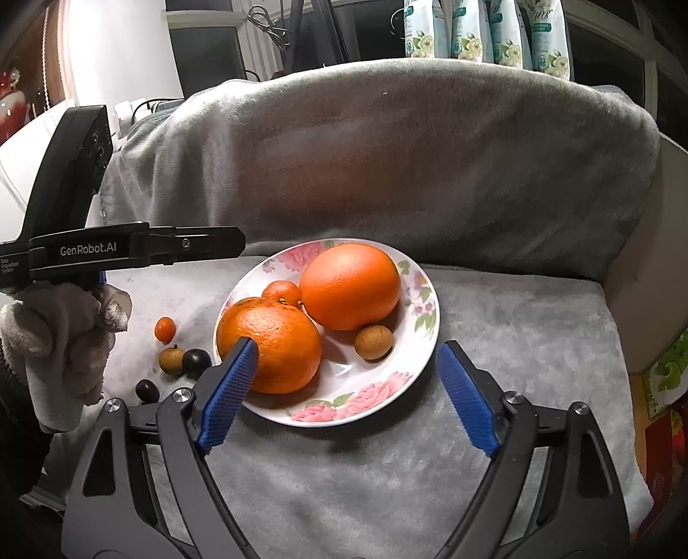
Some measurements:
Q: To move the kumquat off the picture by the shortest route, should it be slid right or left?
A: Left
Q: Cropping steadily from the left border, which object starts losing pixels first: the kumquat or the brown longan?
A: The kumquat
